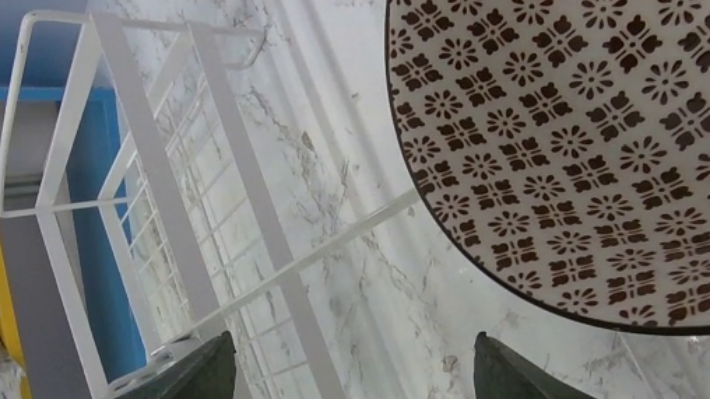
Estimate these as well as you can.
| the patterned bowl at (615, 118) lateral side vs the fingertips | Right |
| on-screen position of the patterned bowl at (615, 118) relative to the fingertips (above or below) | Above |
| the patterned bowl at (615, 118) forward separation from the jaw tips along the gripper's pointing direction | 1.3 in |
